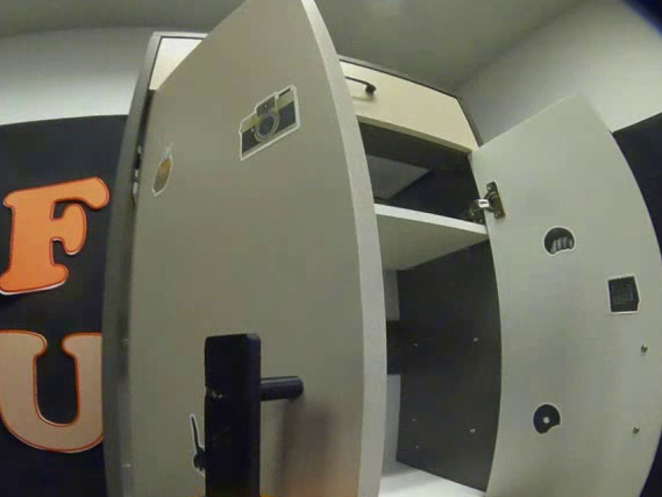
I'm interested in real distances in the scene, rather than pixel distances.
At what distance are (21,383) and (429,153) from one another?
21.14 inches

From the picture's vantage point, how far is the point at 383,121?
0.686ft

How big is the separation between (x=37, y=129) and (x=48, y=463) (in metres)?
0.591

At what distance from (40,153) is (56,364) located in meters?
0.372

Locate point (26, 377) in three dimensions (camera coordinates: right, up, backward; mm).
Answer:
(-386, -177, -331)

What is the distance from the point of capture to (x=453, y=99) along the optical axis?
0.252 m

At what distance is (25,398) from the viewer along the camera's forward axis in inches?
12.64

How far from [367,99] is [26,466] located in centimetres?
61.6

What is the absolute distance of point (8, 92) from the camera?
0.529 m

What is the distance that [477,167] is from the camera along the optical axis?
0.228 meters

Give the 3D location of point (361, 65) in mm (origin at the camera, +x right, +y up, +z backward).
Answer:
(30, 145, -232)

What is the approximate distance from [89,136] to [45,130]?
0.083m

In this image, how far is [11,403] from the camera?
1.019 ft

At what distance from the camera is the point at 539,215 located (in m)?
0.185

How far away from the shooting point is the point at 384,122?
0.688ft

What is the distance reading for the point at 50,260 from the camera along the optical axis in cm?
39.7

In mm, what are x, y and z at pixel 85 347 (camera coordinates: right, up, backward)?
(-305, -134, -376)
